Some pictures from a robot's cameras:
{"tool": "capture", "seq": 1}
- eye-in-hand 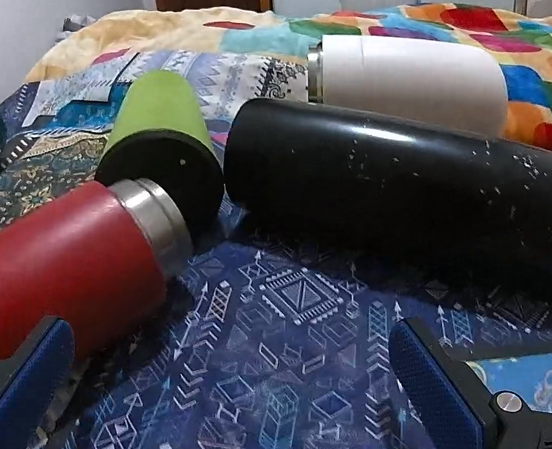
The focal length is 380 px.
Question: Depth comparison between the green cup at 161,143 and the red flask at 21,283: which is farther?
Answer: The green cup.

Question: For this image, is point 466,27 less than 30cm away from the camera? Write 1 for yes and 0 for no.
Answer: 0

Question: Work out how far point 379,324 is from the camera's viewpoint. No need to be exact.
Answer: 15cm.

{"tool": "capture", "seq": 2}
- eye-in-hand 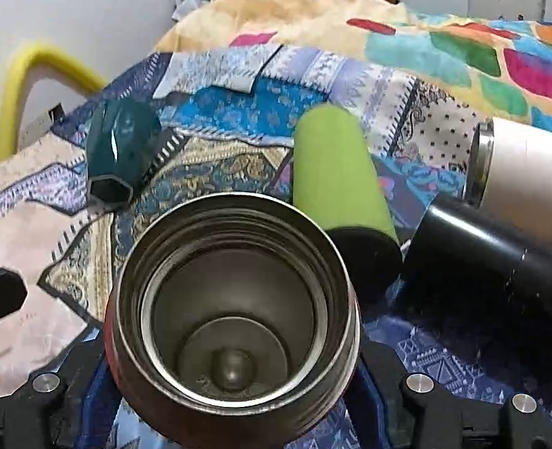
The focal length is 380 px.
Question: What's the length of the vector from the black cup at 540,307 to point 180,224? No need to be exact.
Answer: 18cm.

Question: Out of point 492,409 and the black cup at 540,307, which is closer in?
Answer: Point 492,409.

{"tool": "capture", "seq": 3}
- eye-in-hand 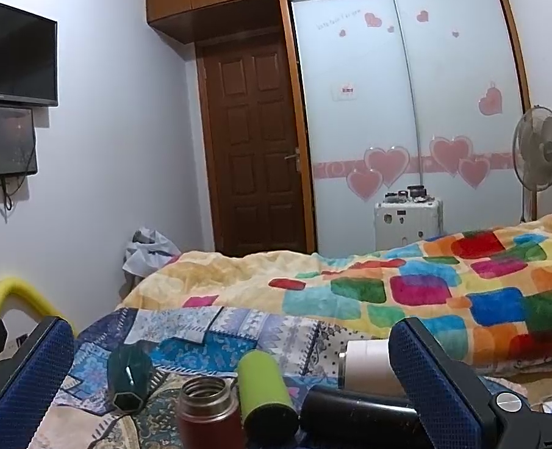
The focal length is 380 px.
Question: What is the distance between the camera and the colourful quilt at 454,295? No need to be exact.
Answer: 89cm.

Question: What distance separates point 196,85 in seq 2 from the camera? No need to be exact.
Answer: 63cm.

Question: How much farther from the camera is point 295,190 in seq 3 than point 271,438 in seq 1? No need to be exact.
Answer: 289cm.

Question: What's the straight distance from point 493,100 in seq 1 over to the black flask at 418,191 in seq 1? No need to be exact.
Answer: 12cm.

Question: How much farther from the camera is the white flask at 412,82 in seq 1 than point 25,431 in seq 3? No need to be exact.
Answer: 14cm.

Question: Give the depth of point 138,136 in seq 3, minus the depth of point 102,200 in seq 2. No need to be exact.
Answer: 197cm.

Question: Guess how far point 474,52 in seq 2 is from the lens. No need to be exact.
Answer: 59cm.

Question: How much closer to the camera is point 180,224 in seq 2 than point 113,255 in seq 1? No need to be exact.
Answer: 3cm.

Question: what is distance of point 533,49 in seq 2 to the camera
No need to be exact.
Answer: 61cm.

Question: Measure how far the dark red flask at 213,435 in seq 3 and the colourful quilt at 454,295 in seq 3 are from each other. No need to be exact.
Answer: 78cm.

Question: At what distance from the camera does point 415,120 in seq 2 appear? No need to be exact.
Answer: 50cm.

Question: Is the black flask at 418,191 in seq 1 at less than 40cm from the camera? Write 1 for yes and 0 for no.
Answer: 1

